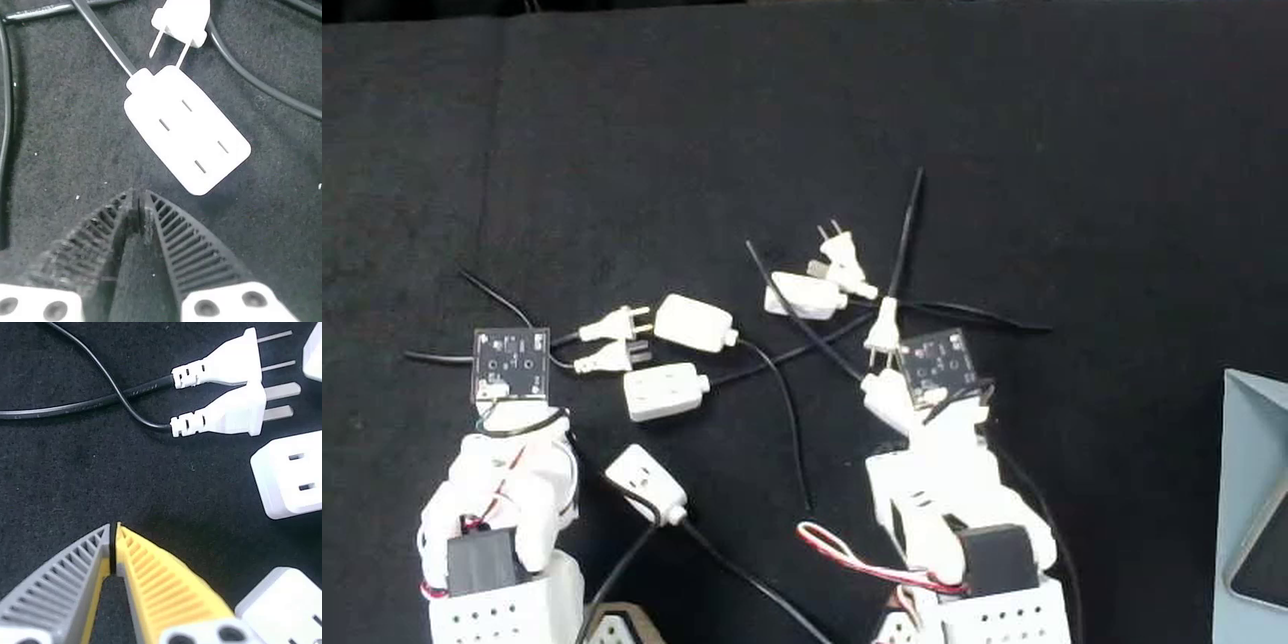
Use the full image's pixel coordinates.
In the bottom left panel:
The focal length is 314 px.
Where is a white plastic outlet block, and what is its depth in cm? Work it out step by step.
Position in the image: (313, 471)
Opposite edges: (302, 434), (317, 510)
Size in pixels = √((317 - 302)² + (510 - 434)²) = 77 px
Physical size ≈ 2.9 cm
Depth = focal length × physical size / size in pixels = 314 × 2.9 / 77 = 11.8 cm
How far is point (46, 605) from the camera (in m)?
0.083
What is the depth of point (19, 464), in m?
0.155
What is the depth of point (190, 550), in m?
0.140
